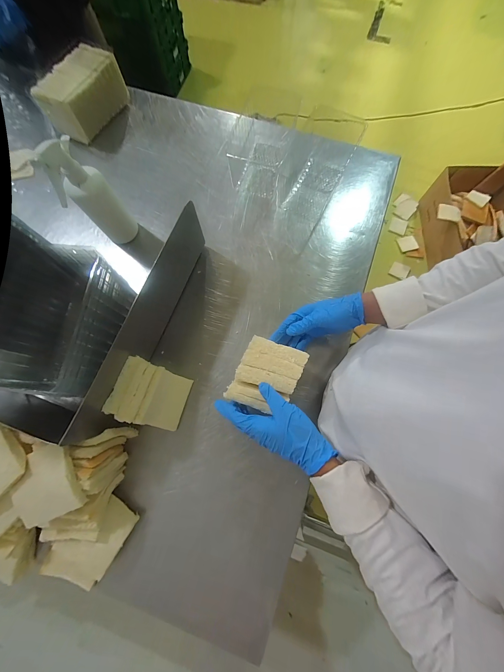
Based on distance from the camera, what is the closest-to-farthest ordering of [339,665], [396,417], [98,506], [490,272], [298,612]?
[396,417]
[490,272]
[98,506]
[339,665]
[298,612]

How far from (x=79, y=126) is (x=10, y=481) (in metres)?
0.743

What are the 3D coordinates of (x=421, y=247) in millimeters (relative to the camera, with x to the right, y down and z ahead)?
(997, -519, 1479)

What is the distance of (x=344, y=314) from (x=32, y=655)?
2.439 feet

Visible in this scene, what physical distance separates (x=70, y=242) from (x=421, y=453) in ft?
2.525

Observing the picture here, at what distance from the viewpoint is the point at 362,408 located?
1.049ft

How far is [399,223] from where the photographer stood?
152.4cm

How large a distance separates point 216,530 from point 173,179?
0.739 m

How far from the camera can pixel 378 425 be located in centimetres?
28.5

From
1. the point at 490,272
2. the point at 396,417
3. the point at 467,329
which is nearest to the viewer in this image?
the point at 467,329

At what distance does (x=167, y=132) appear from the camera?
25.10 inches

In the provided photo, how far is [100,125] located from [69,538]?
87.3cm

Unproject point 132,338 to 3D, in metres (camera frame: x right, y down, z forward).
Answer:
(-0.229, 0.005, 0.481)

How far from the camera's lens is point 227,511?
17.49 inches

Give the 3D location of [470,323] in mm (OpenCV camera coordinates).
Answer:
(207, -11, 238)

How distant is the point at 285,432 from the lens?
0.332 metres

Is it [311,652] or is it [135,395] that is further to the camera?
[311,652]

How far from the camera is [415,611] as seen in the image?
0.242 m

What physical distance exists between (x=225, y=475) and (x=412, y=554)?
294 mm

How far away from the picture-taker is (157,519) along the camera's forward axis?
0.432 metres

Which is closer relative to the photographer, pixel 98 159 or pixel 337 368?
pixel 337 368

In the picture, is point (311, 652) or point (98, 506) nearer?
point (98, 506)

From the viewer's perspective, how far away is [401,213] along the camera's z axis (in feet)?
5.009
